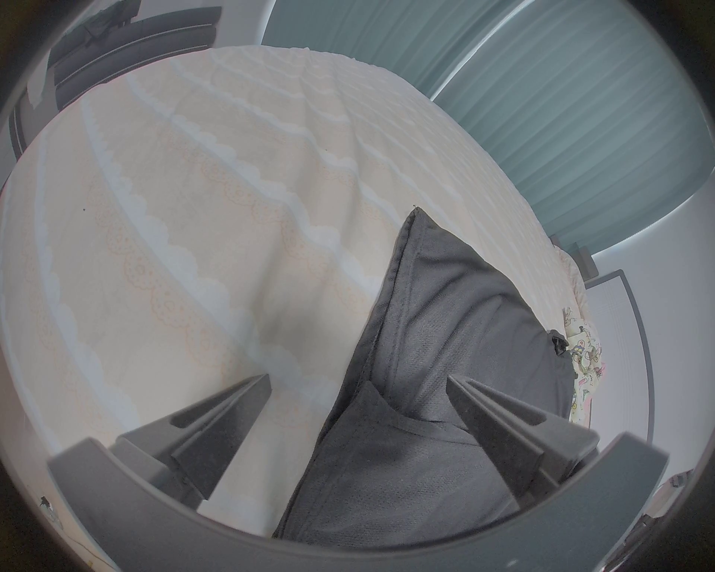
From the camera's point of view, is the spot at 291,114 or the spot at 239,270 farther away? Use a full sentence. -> Given the spot at 239,270 and the spot at 291,114, the farther one from the lens is the spot at 291,114.
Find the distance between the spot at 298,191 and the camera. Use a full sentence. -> From the viewpoint of this photo, the spot at 298,191 is 13.4 cm away.
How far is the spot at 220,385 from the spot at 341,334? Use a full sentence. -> Measured point to point, the spot at 220,385 and the spot at 341,334 are 7.0 cm apart.
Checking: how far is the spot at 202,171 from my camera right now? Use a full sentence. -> The camera's distance to the spot at 202,171 comes out to 10.3 cm.
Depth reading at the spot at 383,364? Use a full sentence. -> The spot at 383,364 lies at roughly 11.2 cm from the camera.
